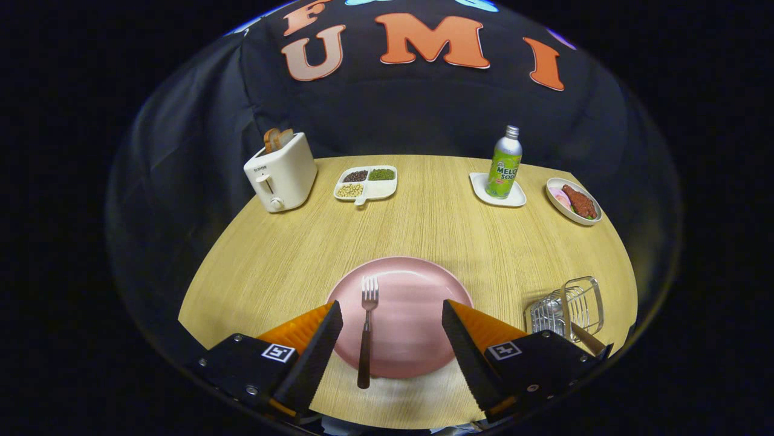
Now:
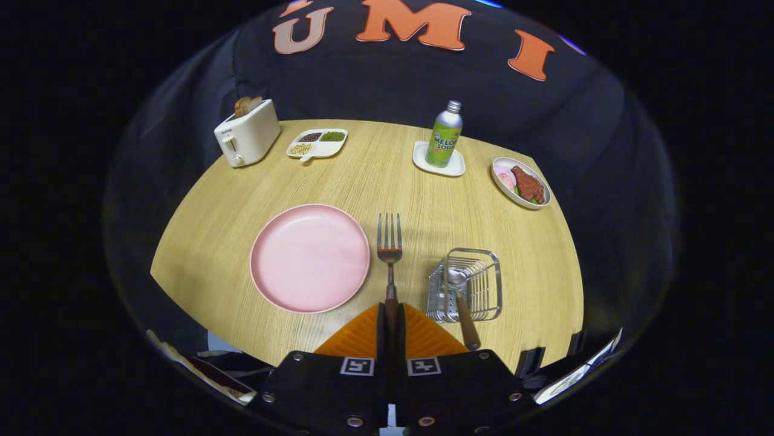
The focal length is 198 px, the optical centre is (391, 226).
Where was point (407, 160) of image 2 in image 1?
[469, 194]
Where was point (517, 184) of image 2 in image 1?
[572, 204]
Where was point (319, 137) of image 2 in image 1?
[366, 175]
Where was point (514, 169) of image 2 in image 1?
[564, 189]
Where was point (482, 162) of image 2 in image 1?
[535, 186]
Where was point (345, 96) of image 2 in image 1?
[379, 130]
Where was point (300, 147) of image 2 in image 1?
[348, 188]
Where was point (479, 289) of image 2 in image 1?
[568, 316]
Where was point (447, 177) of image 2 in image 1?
[512, 208]
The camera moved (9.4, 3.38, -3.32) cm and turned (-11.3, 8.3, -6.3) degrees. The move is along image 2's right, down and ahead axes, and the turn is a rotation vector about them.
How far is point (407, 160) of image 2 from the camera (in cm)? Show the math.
Match in image 1: (469, 194)
Lens distortion: too large to triangulate
Depth ≈ 47.8 cm
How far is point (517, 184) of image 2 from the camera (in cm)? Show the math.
Match in image 1: (572, 204)
Lens distortion: too large to triangulate
Depth ≈ 43.2 cm
